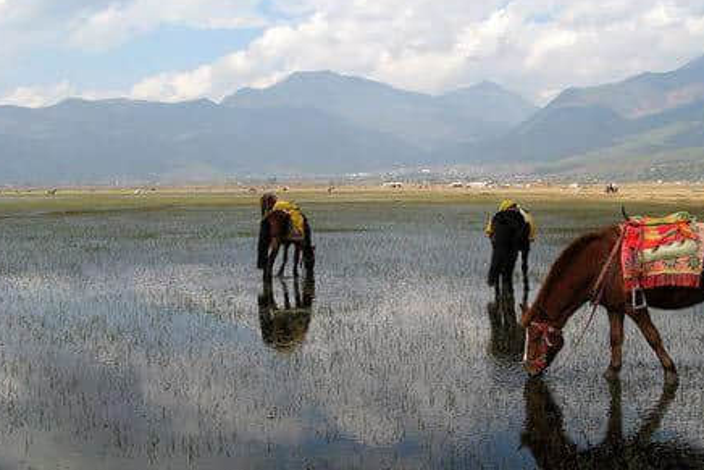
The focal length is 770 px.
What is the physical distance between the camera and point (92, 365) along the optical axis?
13.0 metres

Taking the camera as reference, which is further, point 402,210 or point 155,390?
point 402,210

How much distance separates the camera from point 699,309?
55.9ft

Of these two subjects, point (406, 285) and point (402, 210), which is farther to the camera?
point (402, 210)

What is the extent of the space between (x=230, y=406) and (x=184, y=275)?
13105 millimetres

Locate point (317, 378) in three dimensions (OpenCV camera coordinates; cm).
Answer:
(-54, 226, 1200)

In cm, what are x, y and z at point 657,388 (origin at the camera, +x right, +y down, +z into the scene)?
(446, 224, 1094)

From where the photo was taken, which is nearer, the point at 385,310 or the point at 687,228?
the point at 687,228

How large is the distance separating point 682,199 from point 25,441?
7333 cm

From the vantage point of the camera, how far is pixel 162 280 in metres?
22.4

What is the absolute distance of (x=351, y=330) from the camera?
15355 mm

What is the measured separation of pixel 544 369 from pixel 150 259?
63.1 ft

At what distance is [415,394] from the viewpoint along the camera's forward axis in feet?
36.2

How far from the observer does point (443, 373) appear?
12093 millimetres

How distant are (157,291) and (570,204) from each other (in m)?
54.8

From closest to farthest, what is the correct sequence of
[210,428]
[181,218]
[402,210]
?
[210,428] → [181,218] → [402,210]

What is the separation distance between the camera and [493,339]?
14250 mm

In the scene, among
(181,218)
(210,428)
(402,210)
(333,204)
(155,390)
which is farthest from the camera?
(333,204)

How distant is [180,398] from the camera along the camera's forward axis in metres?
11.2

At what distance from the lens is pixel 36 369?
42.3 ft

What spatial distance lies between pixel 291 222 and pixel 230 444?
13.2 m

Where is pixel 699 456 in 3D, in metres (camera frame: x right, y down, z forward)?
(3.94, 2.50, 8.45)

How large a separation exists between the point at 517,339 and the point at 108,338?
7.85 meters
